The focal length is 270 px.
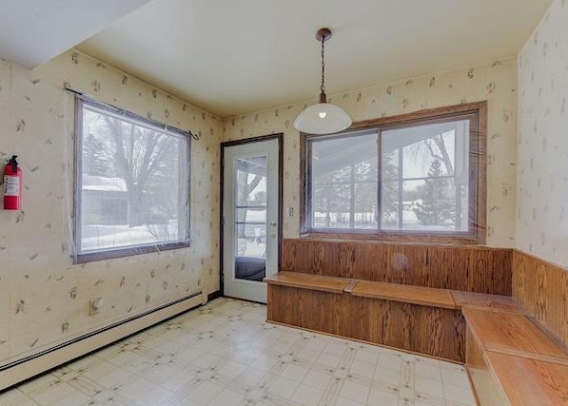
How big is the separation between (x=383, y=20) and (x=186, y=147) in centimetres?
238

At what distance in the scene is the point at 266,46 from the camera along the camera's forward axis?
2.14 metres

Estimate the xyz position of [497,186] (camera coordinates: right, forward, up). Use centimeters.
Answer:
(184, 230, 14)

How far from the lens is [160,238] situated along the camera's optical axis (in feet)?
9.61

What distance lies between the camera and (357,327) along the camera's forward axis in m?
2.48

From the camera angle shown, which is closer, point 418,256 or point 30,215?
point 30,215

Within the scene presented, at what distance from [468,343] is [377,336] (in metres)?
0.69

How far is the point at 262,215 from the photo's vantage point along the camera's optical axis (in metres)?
3.51

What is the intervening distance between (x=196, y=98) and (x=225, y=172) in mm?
1000

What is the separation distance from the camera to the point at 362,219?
2.89 metres

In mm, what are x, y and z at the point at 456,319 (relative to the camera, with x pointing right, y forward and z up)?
(1350, 2106, -916)

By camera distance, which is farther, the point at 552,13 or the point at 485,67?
the point at 485,67

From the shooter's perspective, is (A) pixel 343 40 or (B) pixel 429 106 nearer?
(A) pixel 343 40

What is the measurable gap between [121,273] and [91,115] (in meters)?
1.41

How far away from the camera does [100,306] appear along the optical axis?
2.35m

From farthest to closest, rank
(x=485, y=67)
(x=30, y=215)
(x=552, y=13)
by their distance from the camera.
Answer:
(x=485, y=67)
(x=30, y=215)
(x=552, y=13)

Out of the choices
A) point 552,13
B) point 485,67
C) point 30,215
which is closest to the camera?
point 552,13

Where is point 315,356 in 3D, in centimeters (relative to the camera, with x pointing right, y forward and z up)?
(26, 223, -125)

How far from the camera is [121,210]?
100 inches

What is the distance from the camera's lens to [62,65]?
213 centimetres

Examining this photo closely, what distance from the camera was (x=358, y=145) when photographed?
2952mm

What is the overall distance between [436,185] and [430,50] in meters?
1.17

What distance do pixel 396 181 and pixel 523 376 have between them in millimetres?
1822
